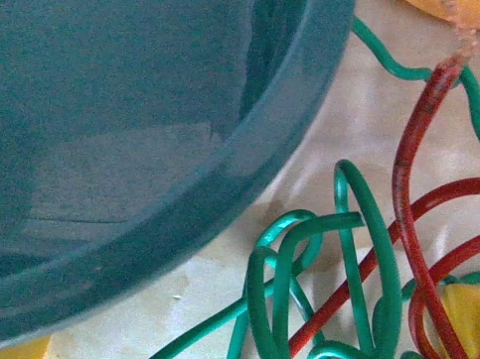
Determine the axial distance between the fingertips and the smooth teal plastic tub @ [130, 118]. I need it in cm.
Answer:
Approximately 3.4 centimeters.
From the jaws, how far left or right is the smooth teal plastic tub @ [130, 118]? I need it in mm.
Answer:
About 33 millimeters to the left, I think.
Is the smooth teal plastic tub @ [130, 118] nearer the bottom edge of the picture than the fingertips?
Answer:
No.
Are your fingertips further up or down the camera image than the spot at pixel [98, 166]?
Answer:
In the camera image, the fingertips appear further down.
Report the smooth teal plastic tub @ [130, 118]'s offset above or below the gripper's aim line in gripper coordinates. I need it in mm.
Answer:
You'd move 34 millimeters up.
